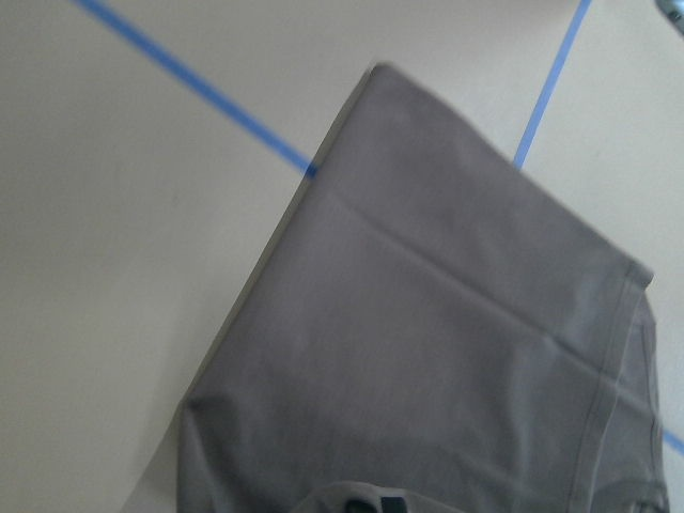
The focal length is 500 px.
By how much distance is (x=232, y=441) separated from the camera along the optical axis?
10.99 inches

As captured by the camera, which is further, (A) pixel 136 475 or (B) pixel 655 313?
(B) pixel 655 313

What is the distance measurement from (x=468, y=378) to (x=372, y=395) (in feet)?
0.26

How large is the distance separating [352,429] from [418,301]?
96 millimetres

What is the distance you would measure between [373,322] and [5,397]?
205mm

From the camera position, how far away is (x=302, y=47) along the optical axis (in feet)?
1.10

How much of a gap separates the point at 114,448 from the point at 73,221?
120 mm

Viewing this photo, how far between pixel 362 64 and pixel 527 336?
237 mm

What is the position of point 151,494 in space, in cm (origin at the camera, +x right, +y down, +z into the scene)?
(-10.0, 12.2, 25.8)

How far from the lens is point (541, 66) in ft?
1.43

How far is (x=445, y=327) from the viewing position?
1.152ft

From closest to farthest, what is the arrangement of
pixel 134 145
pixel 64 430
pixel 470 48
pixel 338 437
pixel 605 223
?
pixel 64 430 → pixel 134 145 → pixel 338 437 → pixel 470 48 → pixel 605 223

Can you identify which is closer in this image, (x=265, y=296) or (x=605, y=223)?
(x=265, y=296)

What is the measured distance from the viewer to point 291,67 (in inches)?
13.02

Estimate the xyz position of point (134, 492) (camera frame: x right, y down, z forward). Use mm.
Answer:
(-107, 120, 255)

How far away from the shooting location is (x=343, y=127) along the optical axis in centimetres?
34.0

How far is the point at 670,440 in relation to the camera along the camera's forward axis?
1.424 ft

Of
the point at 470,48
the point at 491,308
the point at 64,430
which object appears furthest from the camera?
the point at 470,48

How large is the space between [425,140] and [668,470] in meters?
0.35

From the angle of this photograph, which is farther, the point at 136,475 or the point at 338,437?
the point at 338,437

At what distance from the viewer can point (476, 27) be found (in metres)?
0.41

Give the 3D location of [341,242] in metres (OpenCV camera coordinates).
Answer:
(-0.001, -0.011, 0.327)

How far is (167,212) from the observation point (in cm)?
28.4
